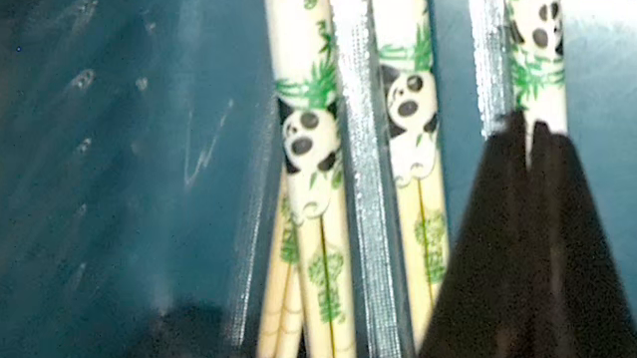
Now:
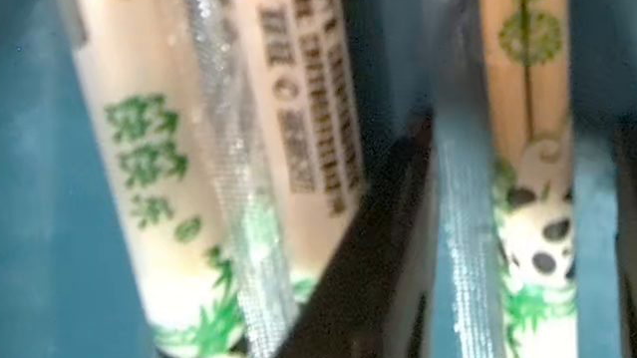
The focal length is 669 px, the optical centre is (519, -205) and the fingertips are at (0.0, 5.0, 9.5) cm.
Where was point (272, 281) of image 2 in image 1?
[363, 44]
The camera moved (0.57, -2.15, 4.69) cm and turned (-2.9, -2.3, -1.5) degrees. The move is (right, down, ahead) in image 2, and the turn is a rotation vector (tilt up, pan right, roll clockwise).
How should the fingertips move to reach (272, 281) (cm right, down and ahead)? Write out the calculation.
Match in image 1: (363, 44)
Lens distortion: small
With the camera's turn undone = (363, 44) rotated by (2.9, 2.3, 1.5) degrees = (388, 1)
Disparity in y = 1 - 281 = -280 px
Pixels from centre = 1 - (-205) = 206 px
Depth = (focal length · move down - pixels from centre · move ahead) / disparity = (669 · (-2.15) - 206 · 4.69) / (-280) = (-1438.35 - 966.14) / (-280) = -2404.49 / (-280) = 8.6 cm
Right of the camera ≈ -3.2 cm
Down from the camera ≈ 5.9 cm
From the fingertips = (right, down, depth) - fingertips = (-3.2, 5.9, 8.6) - (0.0, 5.0, 9.5) = (-3.2, 0.9, -0.9) cm
Between the fingers? maybe
